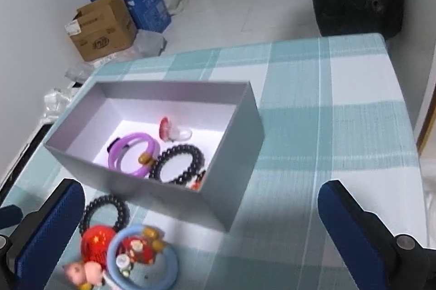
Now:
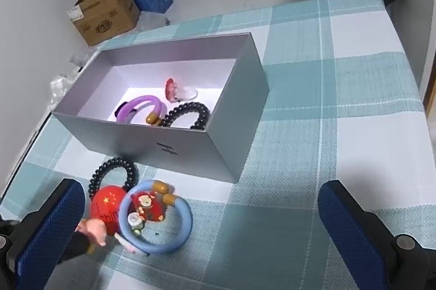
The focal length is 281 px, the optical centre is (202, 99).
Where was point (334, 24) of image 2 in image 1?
[334, 67]
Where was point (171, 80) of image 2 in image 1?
[165, 119]
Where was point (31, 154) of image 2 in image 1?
[21, 178]
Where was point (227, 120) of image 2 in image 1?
[221, 173]
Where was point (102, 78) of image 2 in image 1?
[95, 111]
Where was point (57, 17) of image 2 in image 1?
[55, 30]
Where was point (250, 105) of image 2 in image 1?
[245, 155]
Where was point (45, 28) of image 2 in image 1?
[42, 41]
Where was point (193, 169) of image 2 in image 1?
[184, 216]
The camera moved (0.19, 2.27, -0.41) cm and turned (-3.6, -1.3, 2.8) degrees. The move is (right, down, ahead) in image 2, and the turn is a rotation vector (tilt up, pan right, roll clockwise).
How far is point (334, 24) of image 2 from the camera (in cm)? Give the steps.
Match in image 1: (334, 67)
Lens distortion: too large to triangulate
Depth ≈ 27.4 cm
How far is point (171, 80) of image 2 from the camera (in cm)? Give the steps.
Match in image 1: (165, 119)
Lens distortion: small
Corrected for the turn = (165, 119) rotated by (3.6, 1.3, -2.8) degrees = (172, 103)
Disparity in y = 103 - 80 = 23 px
Pixels from centre = 103 - 99 = 4 px
Depth = (focal length * move down - pixels from centre * move ahead) / disparity = (281 * 2.27 - 4 * (-0.41)) / 23 = (637.87 - (-1.64)) / 23 = 639.51 / 23 = 27.8 cm
